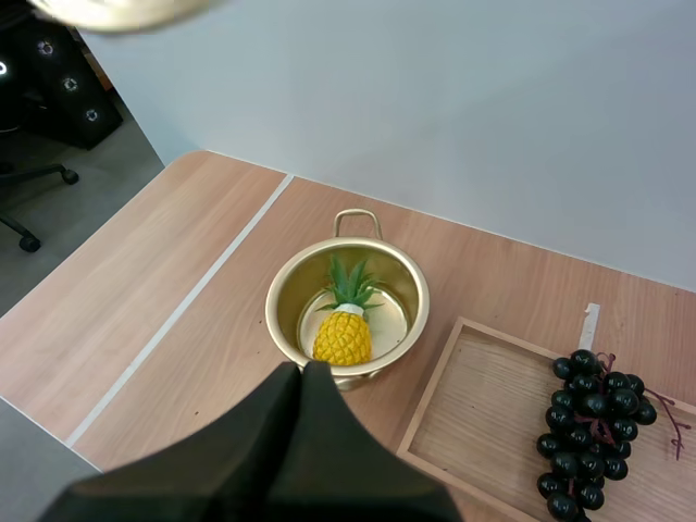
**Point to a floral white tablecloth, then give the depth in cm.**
I don't see a floral white tablecloth.

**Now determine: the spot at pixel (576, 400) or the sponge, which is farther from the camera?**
This image doesn't seem to have a sponge in it.

**From where this photo was taken, how far away is the spot at pixel (324, 461) in cm?**
Approximately 6.3 cm

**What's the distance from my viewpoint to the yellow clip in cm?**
I can't see the yellow clip here.

